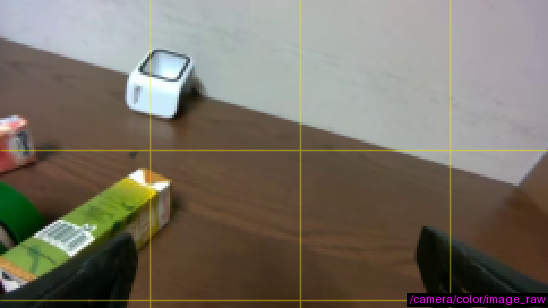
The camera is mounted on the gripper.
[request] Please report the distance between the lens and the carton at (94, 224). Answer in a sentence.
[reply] Seen from the camera, the carton at (94, 224) lies at a depth of 20.9 cm.
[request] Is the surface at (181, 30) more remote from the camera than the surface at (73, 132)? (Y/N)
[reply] Y
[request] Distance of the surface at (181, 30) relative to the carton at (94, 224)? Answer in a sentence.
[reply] The real-world distance between the carton at (94, 224) and the surface at (181, 30) is approximately 46.5 cm.
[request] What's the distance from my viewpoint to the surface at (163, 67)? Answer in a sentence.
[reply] From the viewpoint of this photo, the surface at (163, 67) is 50.2 cm away.
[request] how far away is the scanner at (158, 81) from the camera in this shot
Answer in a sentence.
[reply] The camera is separated from the scanner at (158, 81) by 46.5 cm.
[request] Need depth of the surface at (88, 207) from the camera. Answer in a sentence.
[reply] The z-distance from the camera to the surface at (88, 207) is 22.3 cm.
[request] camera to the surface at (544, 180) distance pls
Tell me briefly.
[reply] The surface at (544, 180) is at a depth of 59.5 cm.
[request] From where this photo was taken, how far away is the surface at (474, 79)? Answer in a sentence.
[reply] The surface at (474, 79) has a depth from the camera of 54.7 cm.
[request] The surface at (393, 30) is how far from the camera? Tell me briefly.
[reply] The depth at the surface at (393, 30) is 52.1 cm.
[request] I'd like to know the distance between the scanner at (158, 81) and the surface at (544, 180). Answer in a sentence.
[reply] From the scanner at (158, 81) to the surface at (544, 180) it is 80.9 cm.
